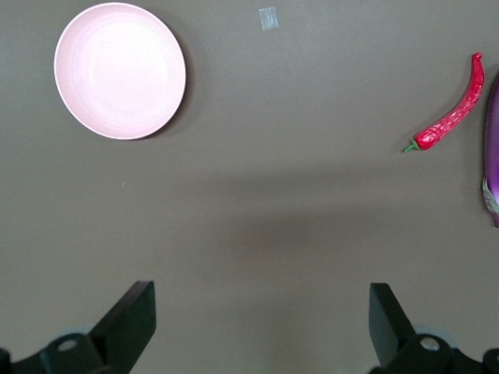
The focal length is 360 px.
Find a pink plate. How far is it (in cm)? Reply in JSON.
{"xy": [120, 67], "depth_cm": 55.0}
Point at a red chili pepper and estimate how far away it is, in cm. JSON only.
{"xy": [432, 135], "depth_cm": 52.7}
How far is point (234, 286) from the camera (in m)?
0.609
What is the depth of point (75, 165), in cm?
58.7
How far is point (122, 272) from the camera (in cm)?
61.6
